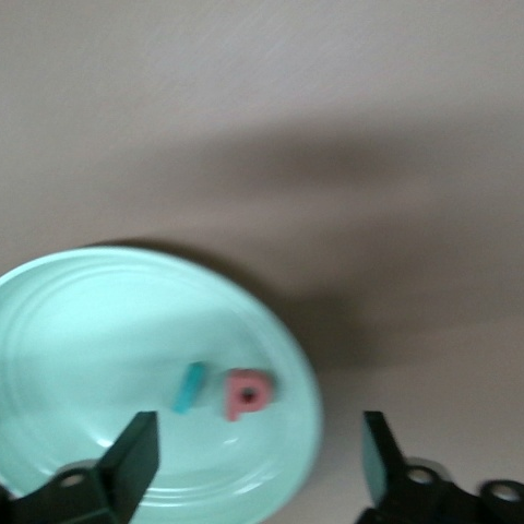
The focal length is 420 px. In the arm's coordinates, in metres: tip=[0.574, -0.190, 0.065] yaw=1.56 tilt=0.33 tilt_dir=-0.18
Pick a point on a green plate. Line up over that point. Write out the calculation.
Green plate: pixel (83, 338)
Spot straight below the gripper: (272, 345)
Offset right in the picture ~ -0.106 m
Offset up in the picture ~ -0.005 m
Picture right, in the arm's axes = (cos(yaw), sin(yaw)) = (cos(1.56), sin(1.56)) = (0.011, 1.000)
Picture up, in the arm's axes = (-sin(yaw), cos(yaw)) = (-1.000, 0.011)
Move = offset right * picture right + offset up * picture up = -0.106 * (0.011, 1.000) + (-0.005) * (-1.000, 0.011) = (0.004, -0.106) m
Goal = tip + move = (0.574, -0.190) + (0.004, -0.106) = (0.578, -0.296) m
Length of the move = sqrt(0.004**2 + (-0.106)**2) = 0.106 m
Lined up to begin with (within 0.02 m)? 0.106 >= 0.02, so no
